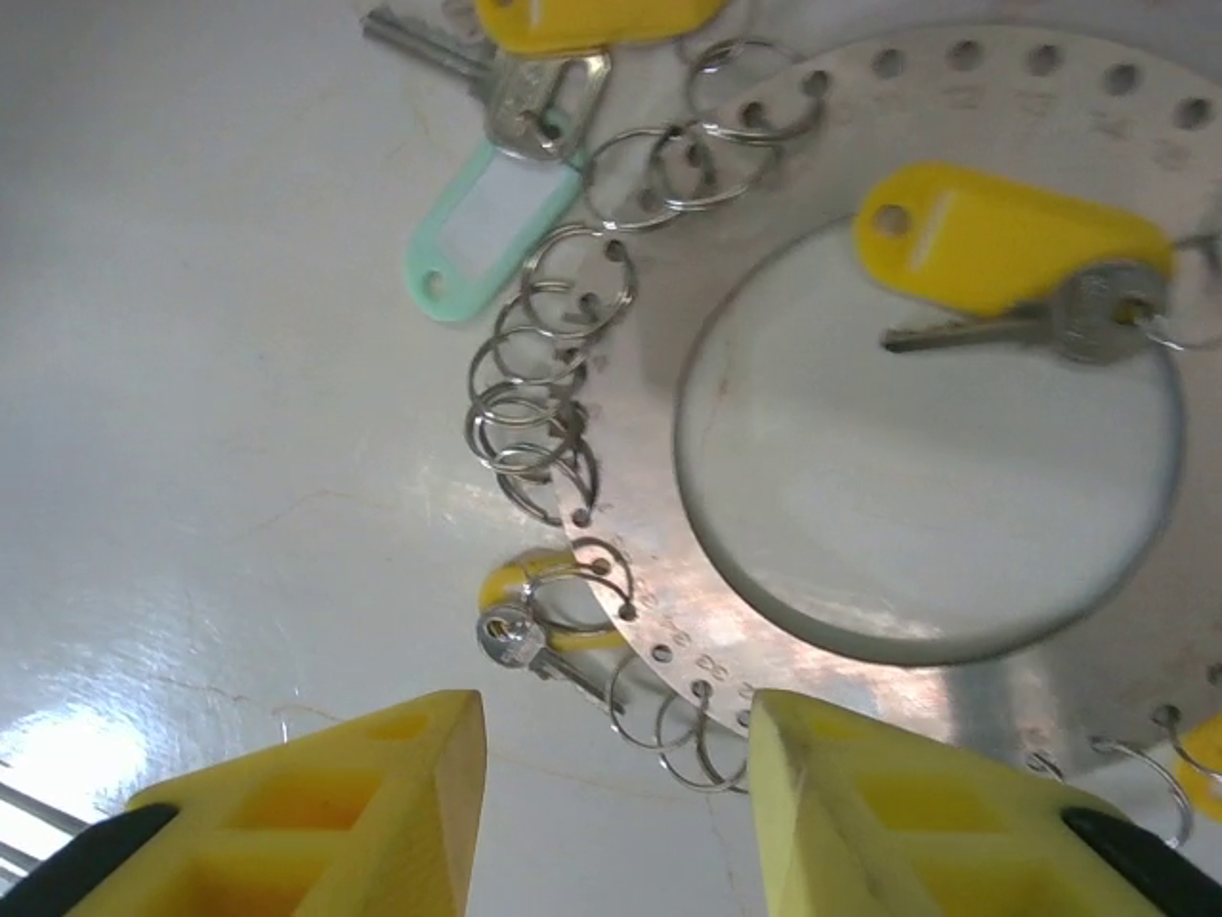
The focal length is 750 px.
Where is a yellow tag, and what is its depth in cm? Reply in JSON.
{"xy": [965, 239], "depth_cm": 12.1}
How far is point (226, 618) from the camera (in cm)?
20.9
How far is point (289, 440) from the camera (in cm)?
18.5
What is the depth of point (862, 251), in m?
0.130
